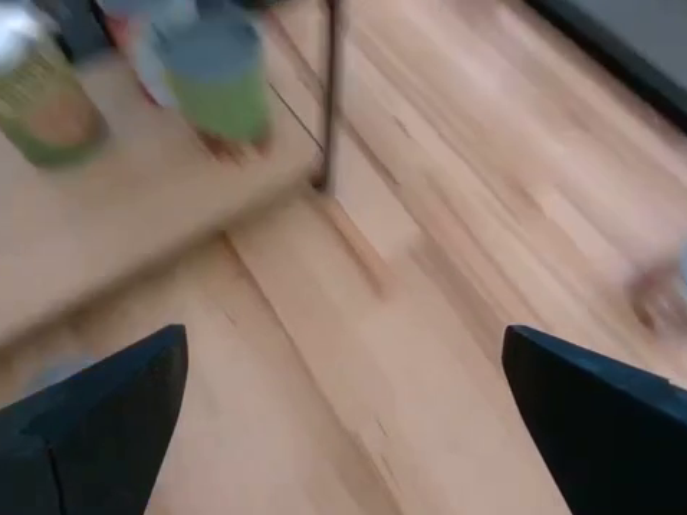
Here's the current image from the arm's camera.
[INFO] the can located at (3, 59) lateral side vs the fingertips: left
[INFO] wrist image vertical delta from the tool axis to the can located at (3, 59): up by 0.072m
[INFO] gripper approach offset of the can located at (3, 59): 0.200m
